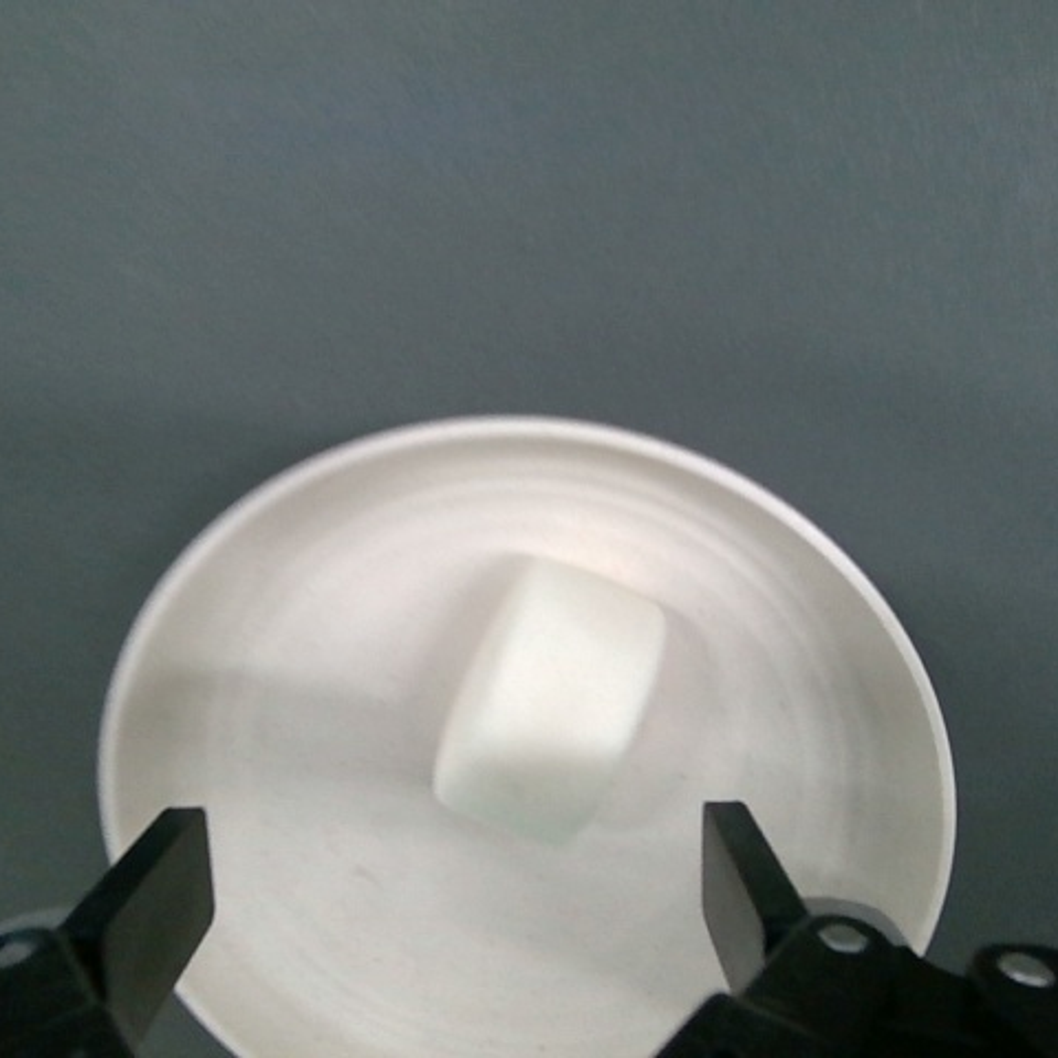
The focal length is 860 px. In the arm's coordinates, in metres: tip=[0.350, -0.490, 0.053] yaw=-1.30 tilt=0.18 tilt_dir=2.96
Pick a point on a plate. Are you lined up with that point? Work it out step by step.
Plate: pixel (386, 926)
Spot straight below the gripper: (488, 736)
Error right in the picture ≈ -0.028 m
Error up in the picture ≈ -0.057 m
Picture right, in the arm's axes = (cos(yaw), sin(yaw)) = (cos(-1.30), sin(-1.30)) = (0.267, -0.964)
Picture up, in the arm's axes = (-sin(yaw), cos(yaw)) = (0.964, 0.267)
Move = error right × picture right + error up × picture up = -0.028 × (0.267, -0.964) + (-0.057) × (0.964, 0.267) = (-0.062, 0.012) m
New position = tip + move = (0.350, -0.490) + (-0.062, 0.012) = (0.288, -0.478) m
Length of the move = √((-0.062)² + 0.012²) = 0.063 m
Lined up (within 0.02 m)? 0.063 ≥ 0.02, so no
